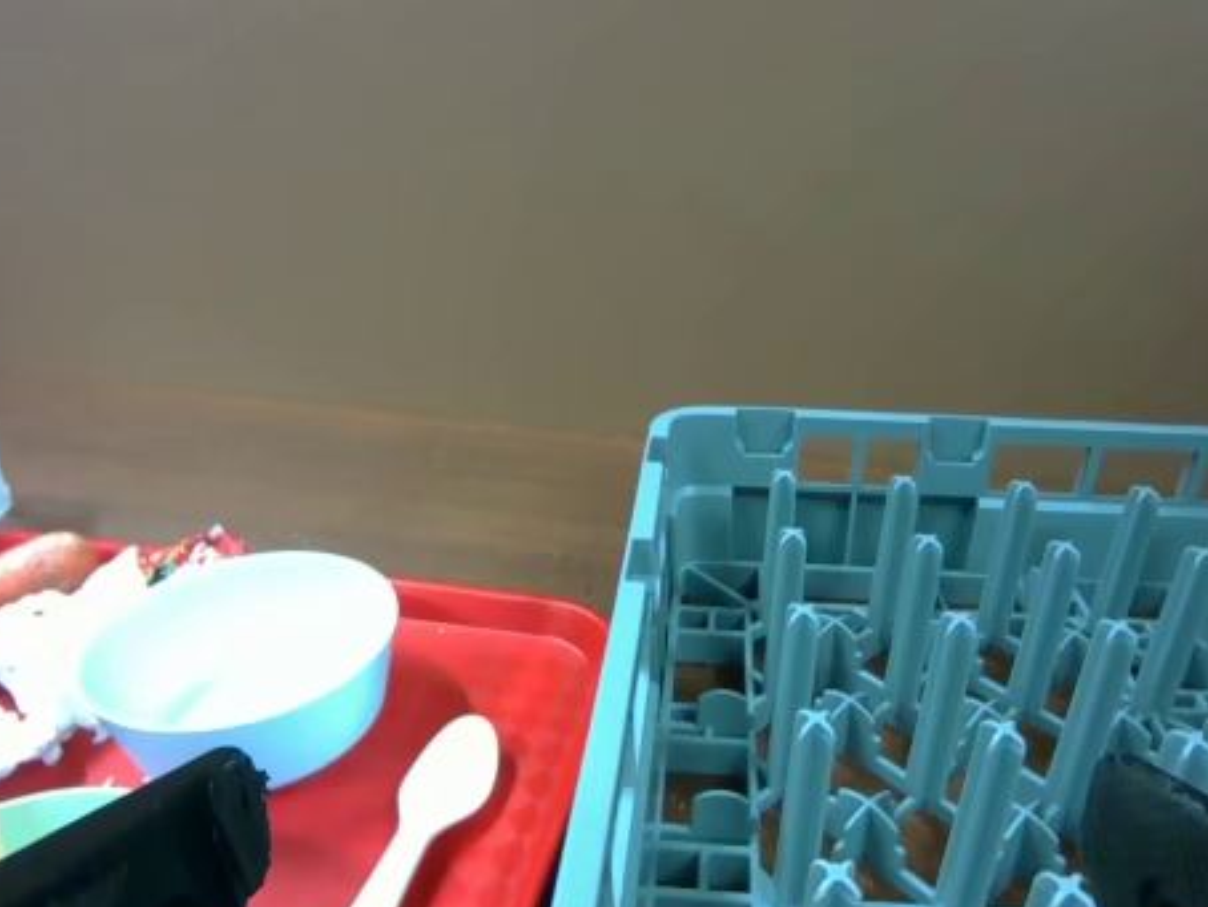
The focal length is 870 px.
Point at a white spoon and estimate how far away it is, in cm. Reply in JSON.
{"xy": [448, 783], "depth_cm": 32.2}
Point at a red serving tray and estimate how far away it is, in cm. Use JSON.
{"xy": [501, 650], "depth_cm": 41.1}
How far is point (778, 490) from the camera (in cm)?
39.4
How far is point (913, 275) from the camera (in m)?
0.57
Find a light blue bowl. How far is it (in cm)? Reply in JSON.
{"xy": [240, 663], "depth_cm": 38.4}
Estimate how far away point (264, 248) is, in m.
0.65
